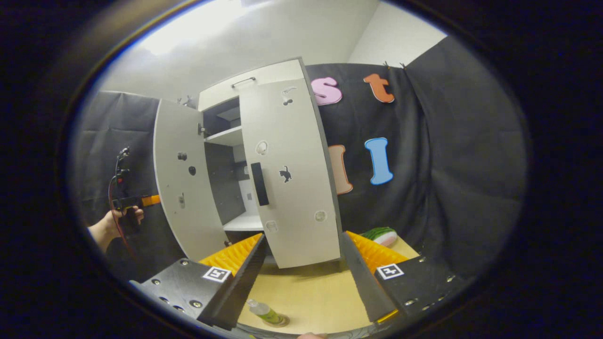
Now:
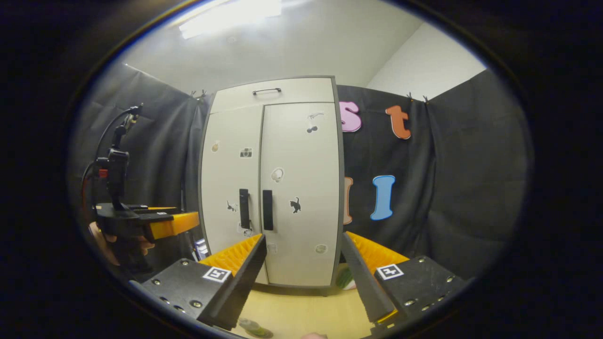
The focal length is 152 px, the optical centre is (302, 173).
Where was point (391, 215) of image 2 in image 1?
[392, 178]
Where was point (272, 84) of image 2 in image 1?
[247, 75]
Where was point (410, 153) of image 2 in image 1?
[397, 115]
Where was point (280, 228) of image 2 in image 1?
[275, 200]
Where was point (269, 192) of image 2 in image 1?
[257, 165]
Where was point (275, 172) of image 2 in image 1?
[259, 145]
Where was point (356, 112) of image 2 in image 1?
[335, 85]
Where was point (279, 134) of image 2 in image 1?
[258, 114]
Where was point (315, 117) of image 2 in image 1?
[288, 92]
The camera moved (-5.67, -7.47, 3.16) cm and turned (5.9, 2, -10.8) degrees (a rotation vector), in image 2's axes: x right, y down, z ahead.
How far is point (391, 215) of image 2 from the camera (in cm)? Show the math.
Same point in image 1: (392, 178)
Lens distortion: too large to triangulate
Depth ~ 86.1 cm
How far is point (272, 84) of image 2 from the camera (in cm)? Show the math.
Same point in image 1: (247, 75)
Lens distortion: too large to triangulate
Depth ~ 51.8 cm
